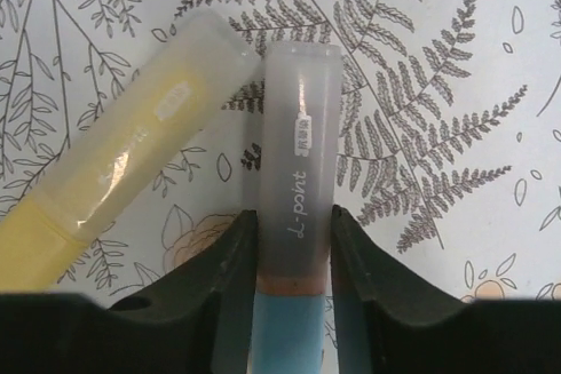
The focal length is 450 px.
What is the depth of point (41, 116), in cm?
14.0
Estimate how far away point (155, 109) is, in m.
0.128
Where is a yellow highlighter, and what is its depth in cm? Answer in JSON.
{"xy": [115, 175], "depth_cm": 13.1}
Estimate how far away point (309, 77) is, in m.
0.128
